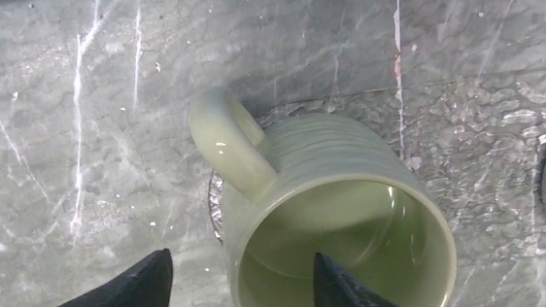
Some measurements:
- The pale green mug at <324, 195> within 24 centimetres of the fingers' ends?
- Yes
